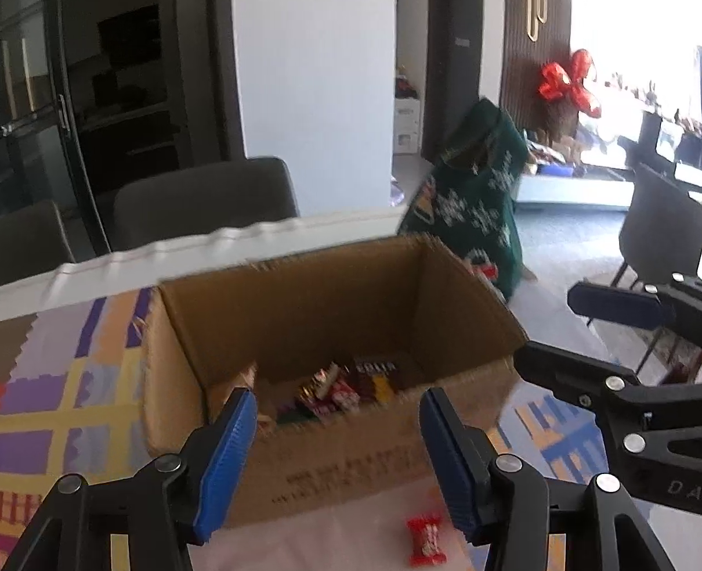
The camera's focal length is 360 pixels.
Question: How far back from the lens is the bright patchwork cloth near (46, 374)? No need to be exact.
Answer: Close to 34 cm.

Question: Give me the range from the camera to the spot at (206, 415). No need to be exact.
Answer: Close to 30 cm.

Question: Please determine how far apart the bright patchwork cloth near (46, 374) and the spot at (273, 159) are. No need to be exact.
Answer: The distance is about 55 cm.

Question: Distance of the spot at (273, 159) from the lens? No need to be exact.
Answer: Around 66 cm.

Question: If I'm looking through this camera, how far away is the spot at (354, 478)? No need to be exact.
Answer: 22 cm, roughly.

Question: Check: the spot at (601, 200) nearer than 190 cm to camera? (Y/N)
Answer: N

